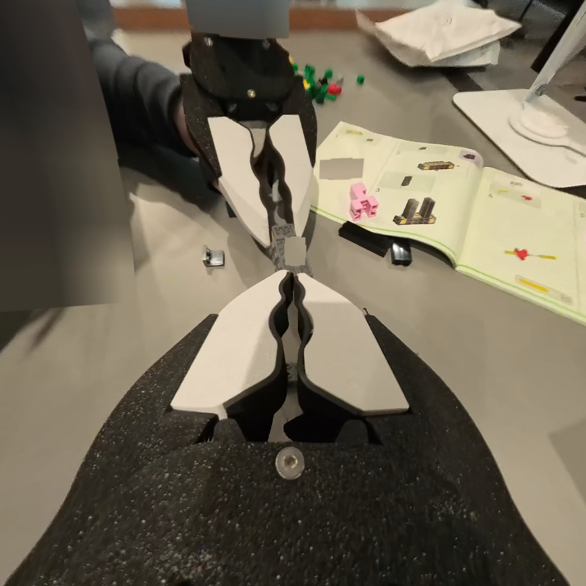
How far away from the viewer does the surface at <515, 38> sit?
242.3 centimetres
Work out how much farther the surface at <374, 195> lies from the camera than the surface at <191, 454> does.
21.8 centimetres
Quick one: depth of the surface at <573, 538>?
14.2 centimetres
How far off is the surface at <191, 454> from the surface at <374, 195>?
28.1 centimetres
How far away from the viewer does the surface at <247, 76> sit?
17.0 centimetres
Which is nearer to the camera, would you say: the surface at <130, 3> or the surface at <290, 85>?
The surface at <290, 85>
